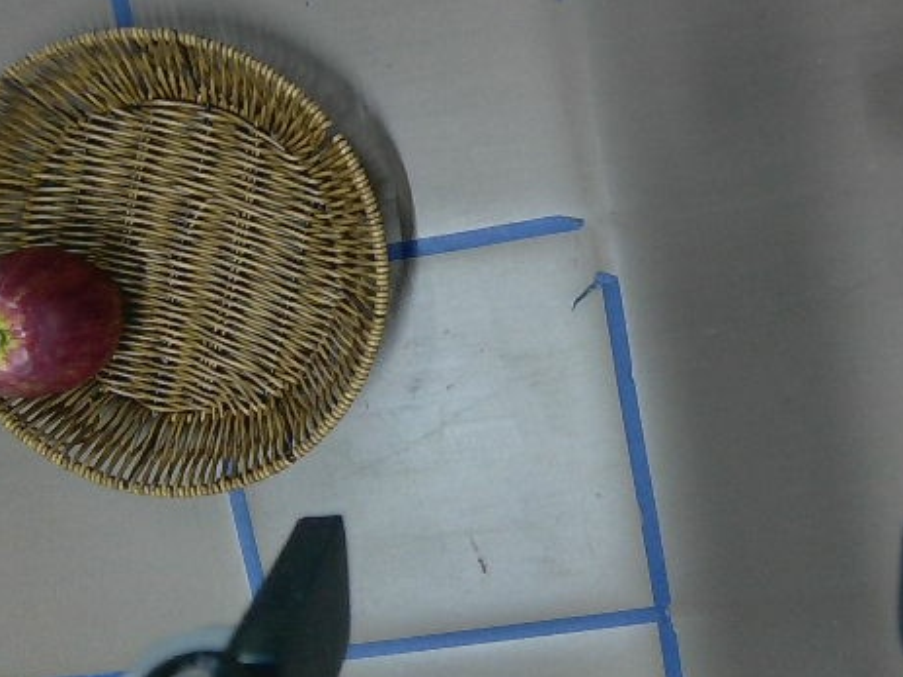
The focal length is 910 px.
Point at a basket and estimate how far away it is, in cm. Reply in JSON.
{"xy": [155, 153], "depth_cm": 49.1}
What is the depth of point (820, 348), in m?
0.496
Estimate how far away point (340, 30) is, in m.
0.478
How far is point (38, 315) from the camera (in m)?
0.444
